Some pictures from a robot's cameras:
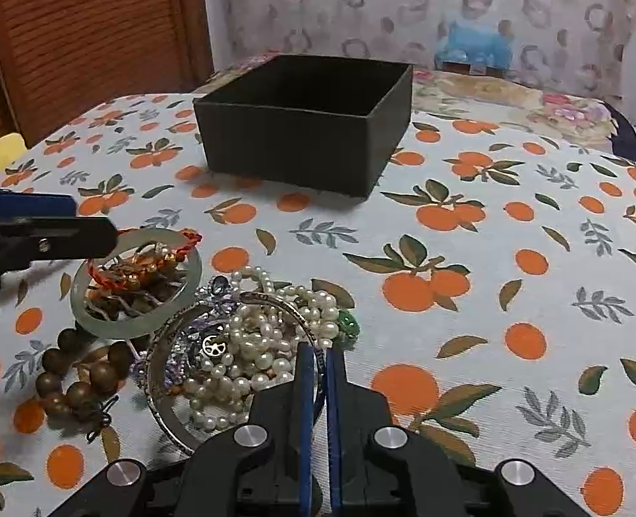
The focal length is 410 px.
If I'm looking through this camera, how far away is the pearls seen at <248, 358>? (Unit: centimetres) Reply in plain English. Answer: Around 15.9 cm.
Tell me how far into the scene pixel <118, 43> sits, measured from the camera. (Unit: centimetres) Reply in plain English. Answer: Roughly 97.9 cm.
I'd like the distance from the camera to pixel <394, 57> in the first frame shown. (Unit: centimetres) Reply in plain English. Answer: 195.0 cm, roughly.
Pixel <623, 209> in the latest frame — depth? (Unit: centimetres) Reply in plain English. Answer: Its depth is about 24.0 cm.
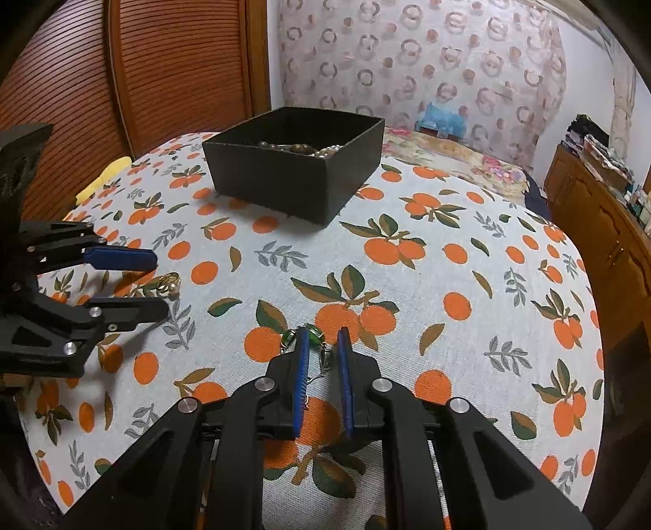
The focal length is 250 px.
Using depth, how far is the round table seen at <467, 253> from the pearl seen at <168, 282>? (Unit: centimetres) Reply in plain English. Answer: 22.4 cm or so.
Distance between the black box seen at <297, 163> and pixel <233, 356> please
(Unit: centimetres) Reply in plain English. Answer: About 12.6 cm.
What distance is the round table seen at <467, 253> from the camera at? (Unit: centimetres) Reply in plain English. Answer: Roughly 17.2 cm from the viewpoint.
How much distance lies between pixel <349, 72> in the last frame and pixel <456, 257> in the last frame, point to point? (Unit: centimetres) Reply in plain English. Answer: The distance is about 208.8 cm.
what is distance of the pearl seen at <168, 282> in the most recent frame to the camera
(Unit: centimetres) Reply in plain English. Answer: 15.5 cm or so.
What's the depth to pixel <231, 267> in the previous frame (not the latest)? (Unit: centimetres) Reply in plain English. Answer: Around 22.0 cm.
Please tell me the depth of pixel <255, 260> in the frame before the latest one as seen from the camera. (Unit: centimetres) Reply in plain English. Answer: The depth is 22.3 cm.
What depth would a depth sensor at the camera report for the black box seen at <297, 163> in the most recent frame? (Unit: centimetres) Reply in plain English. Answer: 15.6 cm, roughly.
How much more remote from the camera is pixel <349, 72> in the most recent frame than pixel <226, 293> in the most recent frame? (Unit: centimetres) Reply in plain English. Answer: 136.2 cm.
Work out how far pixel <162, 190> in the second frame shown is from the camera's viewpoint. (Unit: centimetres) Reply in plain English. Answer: Close to 24.4 cm.
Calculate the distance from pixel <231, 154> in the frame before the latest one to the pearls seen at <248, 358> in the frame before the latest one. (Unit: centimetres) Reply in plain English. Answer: Roughly 17.0 cm.
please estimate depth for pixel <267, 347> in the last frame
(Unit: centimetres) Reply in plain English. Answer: Depth: 12.9 cm.
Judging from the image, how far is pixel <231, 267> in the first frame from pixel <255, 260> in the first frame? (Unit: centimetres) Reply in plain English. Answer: They're about 1.4 cm apart.
